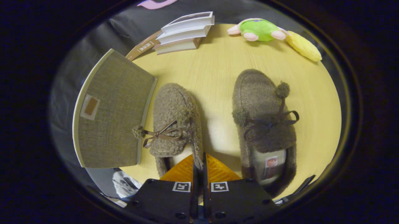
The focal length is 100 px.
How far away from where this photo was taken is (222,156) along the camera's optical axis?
0.517ft

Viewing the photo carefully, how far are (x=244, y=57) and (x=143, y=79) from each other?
0.264 metres

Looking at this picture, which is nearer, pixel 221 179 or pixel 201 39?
pixel 221 179

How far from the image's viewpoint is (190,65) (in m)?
0.235

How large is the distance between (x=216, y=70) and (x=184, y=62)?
0.102 m

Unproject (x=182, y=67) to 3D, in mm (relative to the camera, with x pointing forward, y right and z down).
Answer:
(238, -51, -144)

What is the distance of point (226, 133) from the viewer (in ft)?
0.552

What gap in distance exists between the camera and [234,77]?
19.7 centimetres

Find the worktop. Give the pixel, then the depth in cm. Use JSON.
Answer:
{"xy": [211, 71], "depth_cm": 21.3}

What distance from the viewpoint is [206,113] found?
18.6 centimetres

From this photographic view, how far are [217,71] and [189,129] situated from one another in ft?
0.554

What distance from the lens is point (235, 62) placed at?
0.207 metres

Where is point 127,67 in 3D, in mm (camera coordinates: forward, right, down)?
(148, -159, -116)

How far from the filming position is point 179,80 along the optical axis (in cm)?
22.5

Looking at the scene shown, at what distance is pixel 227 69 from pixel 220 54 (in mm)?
75

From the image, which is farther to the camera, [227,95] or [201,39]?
[201,39]

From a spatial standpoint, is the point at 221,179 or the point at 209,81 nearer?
the point at 221,179

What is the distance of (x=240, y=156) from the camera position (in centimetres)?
15.1
